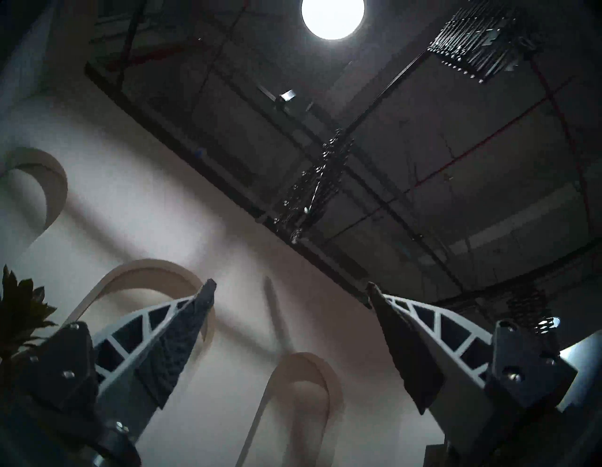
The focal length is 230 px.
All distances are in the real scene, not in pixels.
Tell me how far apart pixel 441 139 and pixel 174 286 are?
3705mm

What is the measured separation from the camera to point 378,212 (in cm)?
381.9

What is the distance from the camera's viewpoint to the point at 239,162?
388.2 cm

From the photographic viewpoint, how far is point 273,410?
1.62 meters

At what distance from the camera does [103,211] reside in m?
1.39

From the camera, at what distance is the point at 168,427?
1.05 metres

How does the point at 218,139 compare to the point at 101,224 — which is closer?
the point at 101,224

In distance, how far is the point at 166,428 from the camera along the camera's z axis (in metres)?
1.05

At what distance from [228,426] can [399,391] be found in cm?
190.0

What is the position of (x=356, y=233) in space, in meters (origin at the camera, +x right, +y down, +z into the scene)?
(1.153, 0.034, 4.237)

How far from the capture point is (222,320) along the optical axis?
1.56 meters

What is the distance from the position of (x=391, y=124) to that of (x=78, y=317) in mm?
3923

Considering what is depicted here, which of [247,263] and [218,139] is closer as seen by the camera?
[247,263]

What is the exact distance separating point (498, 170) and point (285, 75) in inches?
135.59

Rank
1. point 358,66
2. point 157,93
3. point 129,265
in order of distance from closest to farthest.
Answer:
point 129,265, point 358,66, point 157,93

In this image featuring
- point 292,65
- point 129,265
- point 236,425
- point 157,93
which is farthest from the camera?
point 157,93

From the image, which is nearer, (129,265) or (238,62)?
(129,265)

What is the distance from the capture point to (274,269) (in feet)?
6.71

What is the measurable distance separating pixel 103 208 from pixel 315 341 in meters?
1.93

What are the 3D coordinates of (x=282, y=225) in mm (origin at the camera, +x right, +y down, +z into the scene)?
(-51, -25, 924)

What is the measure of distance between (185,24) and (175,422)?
180.97 inches

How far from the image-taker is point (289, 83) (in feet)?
10.02

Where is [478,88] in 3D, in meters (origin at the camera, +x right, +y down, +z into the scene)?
(2.354, -1.840, 2.410)
